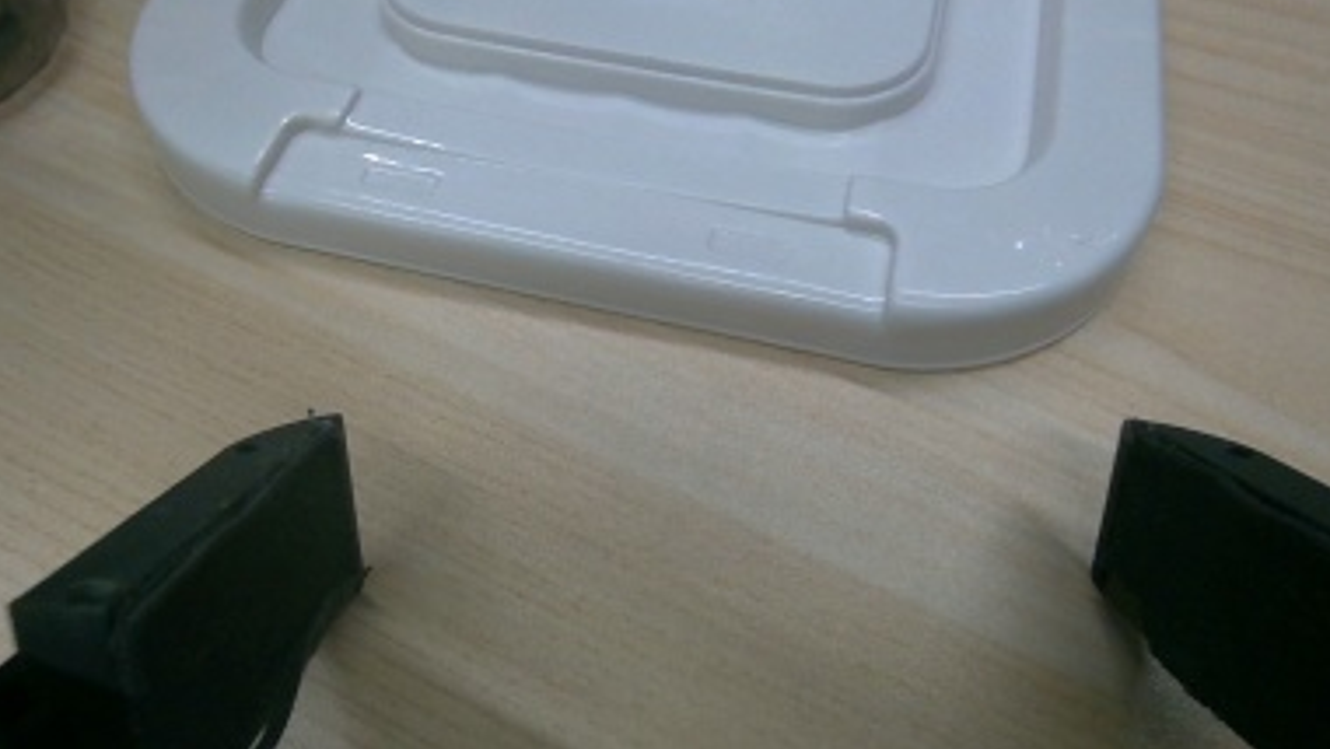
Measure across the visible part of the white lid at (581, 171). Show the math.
Actual size ≈ 15.2 cm
Edge pixels: (166, 171), (1160, 171)
Apparent size = 1160 − 166 = 994 px
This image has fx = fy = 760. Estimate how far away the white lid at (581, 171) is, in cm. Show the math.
Depth = focal length × actual size ÷ apparent size = 760 × 15.2 ÷ 994 = 11.6 cm
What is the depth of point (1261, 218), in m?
0.123
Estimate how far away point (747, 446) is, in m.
0.105
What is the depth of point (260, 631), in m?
0.066
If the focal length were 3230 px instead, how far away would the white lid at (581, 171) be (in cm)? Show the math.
Depth = focal length × actual size ÷ apparent size = 3230 × 15.2 ÷ 994 = 49.4 cm
